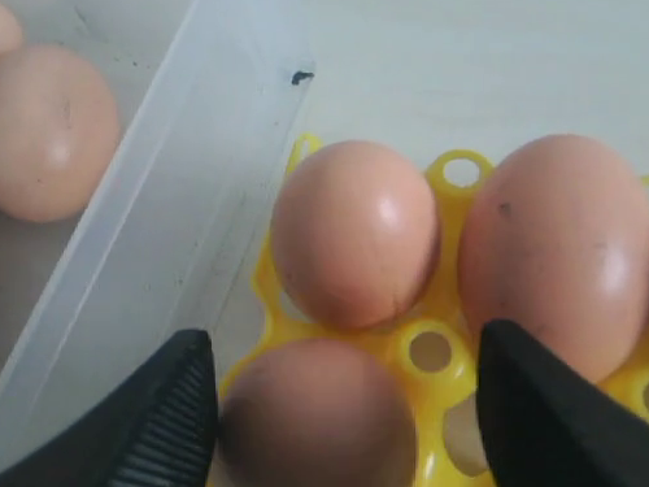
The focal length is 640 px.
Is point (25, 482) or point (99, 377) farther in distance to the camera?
point (99, 377)

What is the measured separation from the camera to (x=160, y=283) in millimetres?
179

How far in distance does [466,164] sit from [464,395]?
80 mm

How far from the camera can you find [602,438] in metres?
0.078

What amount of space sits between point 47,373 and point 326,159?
0.075 meters

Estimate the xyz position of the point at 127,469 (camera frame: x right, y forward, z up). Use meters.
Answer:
(-0.023, 0.078, -0.026)

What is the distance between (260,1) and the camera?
7.54 inches

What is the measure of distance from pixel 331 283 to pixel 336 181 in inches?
0.89

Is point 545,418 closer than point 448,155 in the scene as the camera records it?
Yes

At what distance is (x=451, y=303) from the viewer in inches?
6.04

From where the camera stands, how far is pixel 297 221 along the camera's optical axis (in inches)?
5.57

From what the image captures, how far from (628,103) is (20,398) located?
0.197 metres

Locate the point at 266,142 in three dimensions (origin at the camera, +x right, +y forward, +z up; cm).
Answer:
(-2.0, 22.4, 3.6)

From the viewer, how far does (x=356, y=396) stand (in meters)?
0.123

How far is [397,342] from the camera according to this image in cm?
14.6

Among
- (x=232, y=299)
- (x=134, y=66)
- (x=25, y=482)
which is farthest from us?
(x=134, y=66)

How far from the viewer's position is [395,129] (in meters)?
0.220
